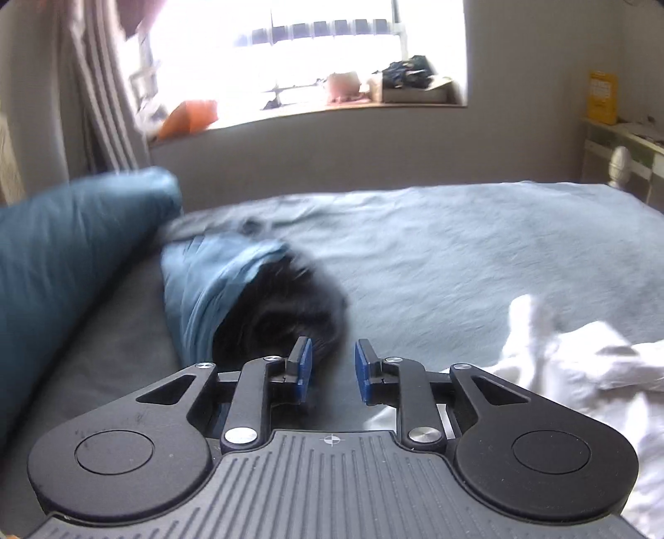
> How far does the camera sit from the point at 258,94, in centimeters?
171.0 centimeters
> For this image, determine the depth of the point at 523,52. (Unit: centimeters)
97.5 centimeters
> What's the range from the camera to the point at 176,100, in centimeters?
131.6 centimeters
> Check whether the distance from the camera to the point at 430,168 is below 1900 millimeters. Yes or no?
Yes
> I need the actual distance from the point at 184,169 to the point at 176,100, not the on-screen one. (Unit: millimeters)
489 millimeters
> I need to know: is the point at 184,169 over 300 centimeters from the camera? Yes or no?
No
